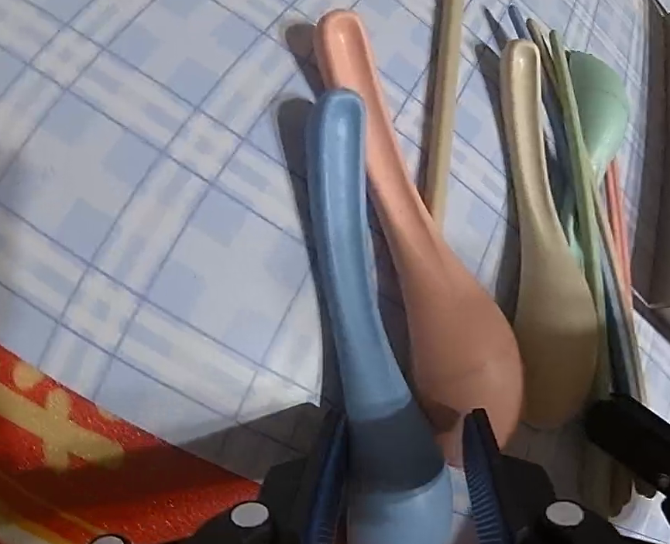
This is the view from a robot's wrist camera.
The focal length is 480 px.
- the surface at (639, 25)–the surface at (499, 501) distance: 0.330 m
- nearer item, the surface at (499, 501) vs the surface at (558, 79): the surface at (499, 501)
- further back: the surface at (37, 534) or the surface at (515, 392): the surface at (515, 392)
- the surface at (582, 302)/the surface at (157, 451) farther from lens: the surface at (582, 302)
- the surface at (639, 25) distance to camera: 0.251 m
